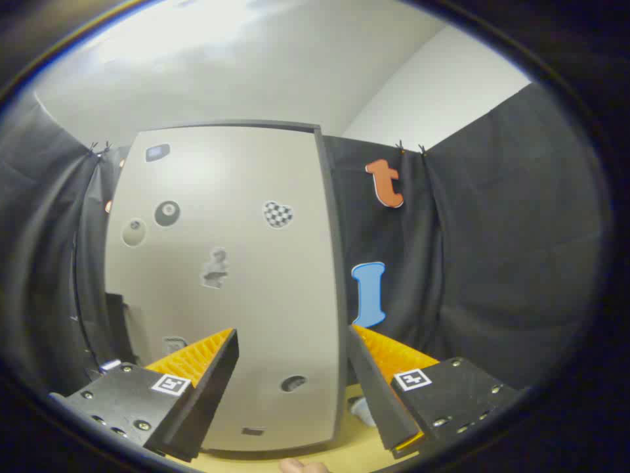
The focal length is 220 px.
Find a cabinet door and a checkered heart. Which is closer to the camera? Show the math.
Cabinet door: pixel (235, 295), depth ≈ 30.2 cm
Checkered heart: pixel (277, 214), depth ≈ 35.7 cm
Depths: 30.2 < 35.7
Answer: cabinet door
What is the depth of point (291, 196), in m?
0.373
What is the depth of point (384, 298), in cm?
88.4
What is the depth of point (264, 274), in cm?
32.3
